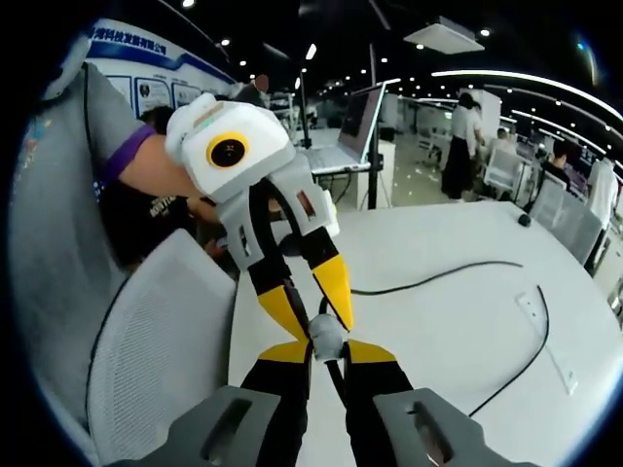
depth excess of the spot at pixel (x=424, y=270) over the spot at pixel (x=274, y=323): 78 mm
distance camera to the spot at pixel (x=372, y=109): 473 mm
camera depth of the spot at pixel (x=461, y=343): 250 mm
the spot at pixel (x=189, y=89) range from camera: 1816 mm
